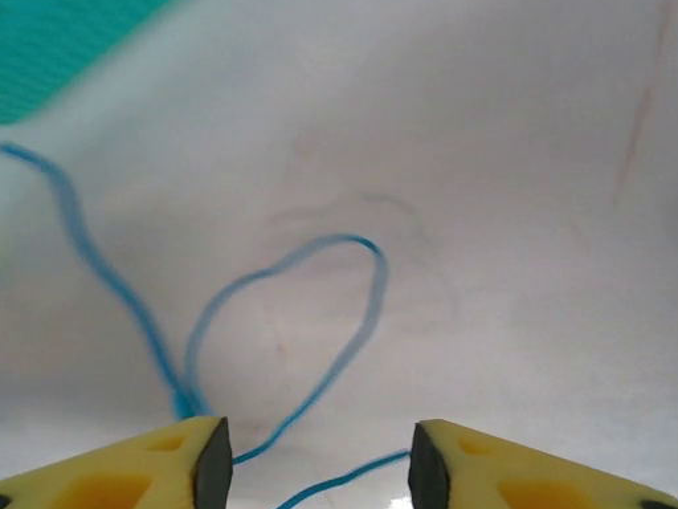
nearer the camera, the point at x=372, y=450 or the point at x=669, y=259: the point at x=669, y=259
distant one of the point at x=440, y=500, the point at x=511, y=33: the point at x=511, y=33
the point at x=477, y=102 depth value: 15 cm
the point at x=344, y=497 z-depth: 18 cm
